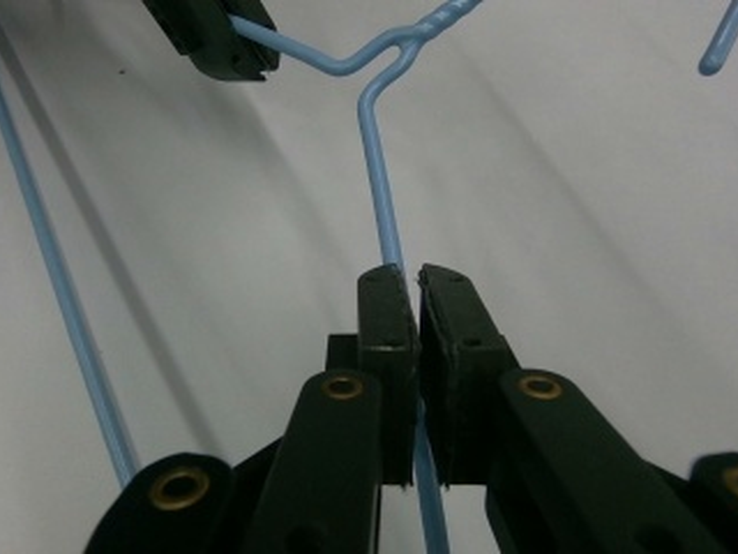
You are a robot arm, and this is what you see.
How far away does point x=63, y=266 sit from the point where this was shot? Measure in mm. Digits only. 161
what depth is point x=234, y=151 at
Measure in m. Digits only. 0.18
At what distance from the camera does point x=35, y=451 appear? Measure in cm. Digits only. 14
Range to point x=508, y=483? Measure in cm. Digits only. 7
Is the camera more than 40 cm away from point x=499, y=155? nope
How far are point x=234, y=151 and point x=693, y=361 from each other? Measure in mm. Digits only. 172
